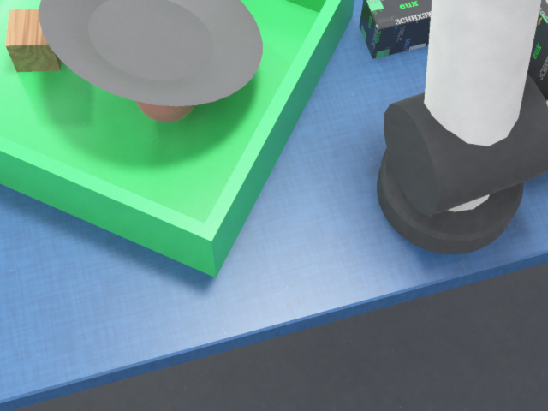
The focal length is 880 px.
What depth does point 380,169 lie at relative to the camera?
0.746 m

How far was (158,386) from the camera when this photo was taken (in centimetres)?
158.4

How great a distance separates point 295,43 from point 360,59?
0.063 metres

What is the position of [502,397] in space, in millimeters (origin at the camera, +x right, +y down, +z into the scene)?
(411, 346, 1584)

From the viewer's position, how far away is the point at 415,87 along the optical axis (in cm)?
82.0

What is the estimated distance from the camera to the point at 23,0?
0.856 metres

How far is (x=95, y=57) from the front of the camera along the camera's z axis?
28.64 inches

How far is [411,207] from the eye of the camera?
72.6 centimetres

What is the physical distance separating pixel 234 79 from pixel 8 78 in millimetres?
224

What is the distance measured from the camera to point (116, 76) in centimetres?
71.6

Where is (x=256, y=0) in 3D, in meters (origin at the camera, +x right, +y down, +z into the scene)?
(-0.017, -0.201, 0.860)

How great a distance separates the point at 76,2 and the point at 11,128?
0.129m

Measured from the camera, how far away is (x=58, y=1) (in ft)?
2.459

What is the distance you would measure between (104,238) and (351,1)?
1.035 feet
